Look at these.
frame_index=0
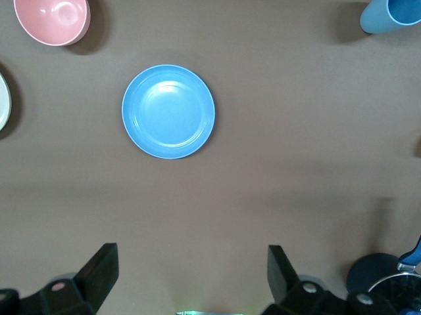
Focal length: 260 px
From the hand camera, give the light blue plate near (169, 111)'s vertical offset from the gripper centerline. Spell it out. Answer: five inches up
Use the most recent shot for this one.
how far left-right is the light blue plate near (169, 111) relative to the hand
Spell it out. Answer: three inches to the left
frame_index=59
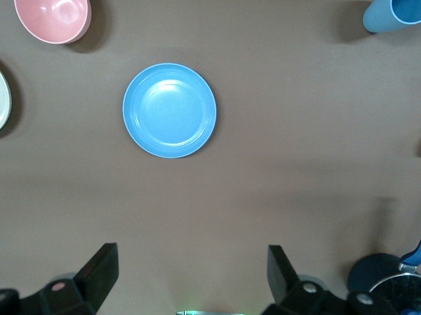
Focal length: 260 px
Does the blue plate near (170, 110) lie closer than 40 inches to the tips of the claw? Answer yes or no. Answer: yes
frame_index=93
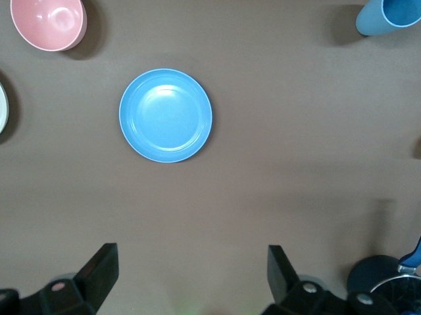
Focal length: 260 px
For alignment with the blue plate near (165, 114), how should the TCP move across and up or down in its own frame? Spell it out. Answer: three inches to the left, four inches up
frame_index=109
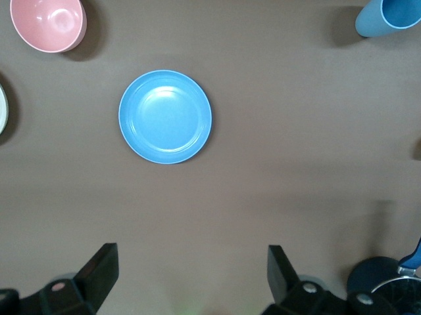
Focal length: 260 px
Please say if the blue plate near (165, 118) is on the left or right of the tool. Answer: left
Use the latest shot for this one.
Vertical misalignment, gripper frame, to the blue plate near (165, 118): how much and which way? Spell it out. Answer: four inches up
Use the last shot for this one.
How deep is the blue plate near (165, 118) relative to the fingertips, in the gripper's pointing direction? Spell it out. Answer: sixteen inches
